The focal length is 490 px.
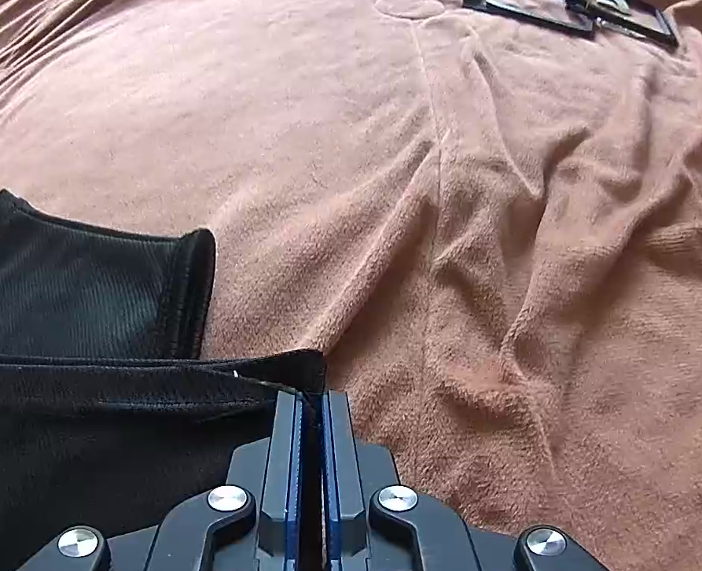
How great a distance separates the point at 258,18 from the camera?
356mm

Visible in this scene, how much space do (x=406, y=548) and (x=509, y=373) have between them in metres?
0.104

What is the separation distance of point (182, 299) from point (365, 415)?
86 mm

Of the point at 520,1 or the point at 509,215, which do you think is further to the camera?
the point at 520,1

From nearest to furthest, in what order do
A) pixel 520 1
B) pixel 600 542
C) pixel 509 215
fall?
pixel 600 542 → pixel 509 215 → pixel 520 1

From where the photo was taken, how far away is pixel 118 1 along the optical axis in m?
0.406

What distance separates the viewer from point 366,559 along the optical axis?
71 mm

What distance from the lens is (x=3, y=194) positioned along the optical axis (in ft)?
0.747

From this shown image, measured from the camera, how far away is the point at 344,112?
269 mm

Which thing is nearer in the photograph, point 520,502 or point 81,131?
point 520,502

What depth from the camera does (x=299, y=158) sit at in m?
0.244

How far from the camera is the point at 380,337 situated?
18.2cm

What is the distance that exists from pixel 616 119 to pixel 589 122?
0.024m

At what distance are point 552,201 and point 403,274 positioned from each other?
87 mm

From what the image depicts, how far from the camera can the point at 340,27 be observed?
0.339 meters

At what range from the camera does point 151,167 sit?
0.819 feet

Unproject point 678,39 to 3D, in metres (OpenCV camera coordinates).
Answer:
(0.319, -0.230, 0.342)

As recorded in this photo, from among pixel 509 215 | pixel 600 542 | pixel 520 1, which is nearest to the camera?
pixel 600 542

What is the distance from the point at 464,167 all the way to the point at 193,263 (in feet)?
0.419

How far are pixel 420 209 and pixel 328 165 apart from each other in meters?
0.061

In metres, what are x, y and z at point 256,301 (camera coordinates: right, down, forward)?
(-0.038, 0.007, 0.193)

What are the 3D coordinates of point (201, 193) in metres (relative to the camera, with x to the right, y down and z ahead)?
(-0.075, -0.047, 0.235)

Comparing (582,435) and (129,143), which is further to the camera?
(129,143)
